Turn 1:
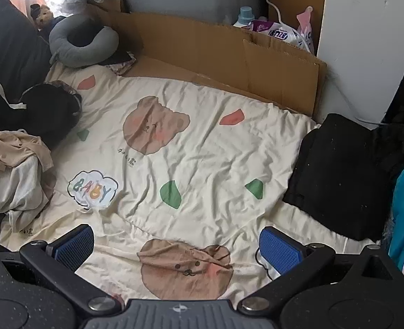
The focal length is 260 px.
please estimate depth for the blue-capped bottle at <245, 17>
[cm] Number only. 74.8
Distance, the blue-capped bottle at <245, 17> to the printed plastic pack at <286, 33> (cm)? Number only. 16.5
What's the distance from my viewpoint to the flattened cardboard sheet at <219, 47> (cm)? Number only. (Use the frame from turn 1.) 78.6
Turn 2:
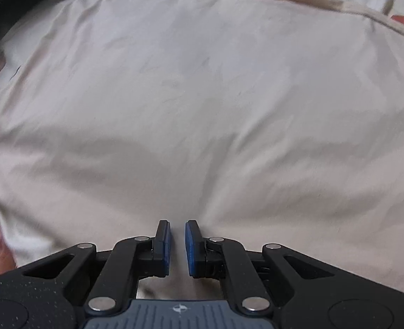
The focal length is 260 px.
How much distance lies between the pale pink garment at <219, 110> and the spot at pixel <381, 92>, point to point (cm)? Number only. 15.3
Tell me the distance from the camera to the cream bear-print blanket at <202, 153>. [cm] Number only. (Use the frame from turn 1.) 72.2
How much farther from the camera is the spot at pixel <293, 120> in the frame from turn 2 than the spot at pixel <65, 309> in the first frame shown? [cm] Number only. 14.4
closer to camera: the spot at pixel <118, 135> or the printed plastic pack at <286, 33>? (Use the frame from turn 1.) printed plastic pack at <286, 33>
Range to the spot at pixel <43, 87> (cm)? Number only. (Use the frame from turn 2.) 24.6
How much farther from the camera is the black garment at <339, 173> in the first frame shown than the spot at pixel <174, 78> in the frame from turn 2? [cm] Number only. 36.8
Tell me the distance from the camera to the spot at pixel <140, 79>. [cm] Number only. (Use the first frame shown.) 93.4
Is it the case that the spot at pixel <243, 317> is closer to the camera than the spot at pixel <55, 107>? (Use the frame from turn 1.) yes
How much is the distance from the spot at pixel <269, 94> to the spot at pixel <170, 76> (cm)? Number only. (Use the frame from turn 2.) 8.7
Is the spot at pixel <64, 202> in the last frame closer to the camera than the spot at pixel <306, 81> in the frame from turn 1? yes
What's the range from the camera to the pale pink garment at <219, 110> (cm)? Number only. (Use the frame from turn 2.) 20.5
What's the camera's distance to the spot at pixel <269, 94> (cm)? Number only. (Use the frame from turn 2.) 20.5
